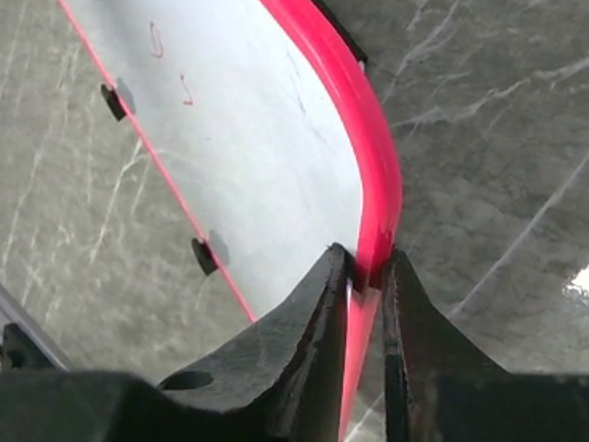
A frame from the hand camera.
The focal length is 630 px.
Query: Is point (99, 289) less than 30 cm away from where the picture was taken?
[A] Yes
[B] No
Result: [B]
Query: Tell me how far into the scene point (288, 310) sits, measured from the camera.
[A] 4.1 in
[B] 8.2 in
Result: [A]
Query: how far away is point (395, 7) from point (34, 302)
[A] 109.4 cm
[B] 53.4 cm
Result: [B]
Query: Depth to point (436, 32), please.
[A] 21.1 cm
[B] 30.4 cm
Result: [B]
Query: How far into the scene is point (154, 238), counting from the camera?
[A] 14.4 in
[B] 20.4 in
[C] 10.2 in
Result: [B]
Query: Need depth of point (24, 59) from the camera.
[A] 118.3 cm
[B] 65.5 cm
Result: [B]
